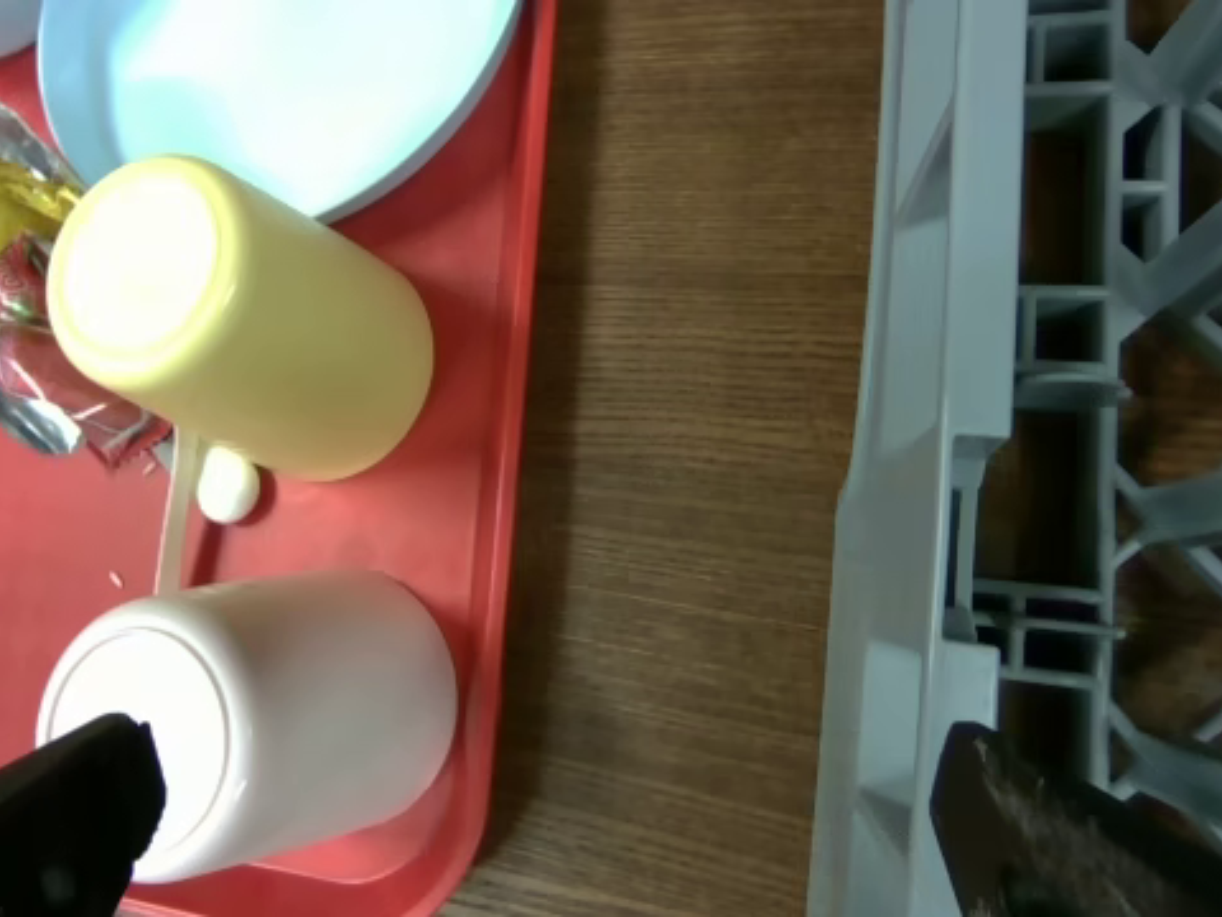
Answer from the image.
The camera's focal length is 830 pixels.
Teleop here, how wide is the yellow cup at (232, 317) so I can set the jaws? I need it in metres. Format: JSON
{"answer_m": 0.058}
